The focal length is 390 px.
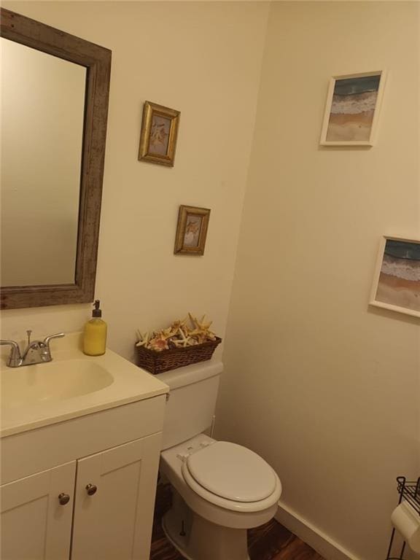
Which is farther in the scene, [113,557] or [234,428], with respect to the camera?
[234,428]

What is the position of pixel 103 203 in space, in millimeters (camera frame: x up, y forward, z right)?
(285, 1455, -397)

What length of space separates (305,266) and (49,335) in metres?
1.10

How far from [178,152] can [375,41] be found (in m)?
0.88

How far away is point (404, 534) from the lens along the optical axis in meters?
1.27

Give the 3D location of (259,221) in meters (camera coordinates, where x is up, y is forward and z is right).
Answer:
(0.29, 1.93, 0.24)

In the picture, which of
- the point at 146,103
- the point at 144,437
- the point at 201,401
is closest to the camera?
the point at 144,437

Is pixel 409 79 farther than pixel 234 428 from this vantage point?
No

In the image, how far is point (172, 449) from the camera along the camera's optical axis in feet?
5.55

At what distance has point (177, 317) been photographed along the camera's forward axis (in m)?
1.85

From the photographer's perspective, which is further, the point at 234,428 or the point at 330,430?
the point at 234,428

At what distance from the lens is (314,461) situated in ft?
5.77

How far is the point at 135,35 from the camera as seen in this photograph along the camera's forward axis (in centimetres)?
142

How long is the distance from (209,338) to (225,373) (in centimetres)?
39

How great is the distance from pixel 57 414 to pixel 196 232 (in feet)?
3.39

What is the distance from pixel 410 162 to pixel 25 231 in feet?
4.56

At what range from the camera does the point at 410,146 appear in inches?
56.5

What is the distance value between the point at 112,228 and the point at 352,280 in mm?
990

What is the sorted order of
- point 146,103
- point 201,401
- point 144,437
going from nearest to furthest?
1. point 144,437
2. point 146,103
3. point 201,401

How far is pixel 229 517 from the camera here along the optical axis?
138cm

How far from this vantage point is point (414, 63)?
1.41 m

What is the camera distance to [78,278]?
143 centimetres

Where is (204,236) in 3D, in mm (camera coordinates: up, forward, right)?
(206, 1850, -26)
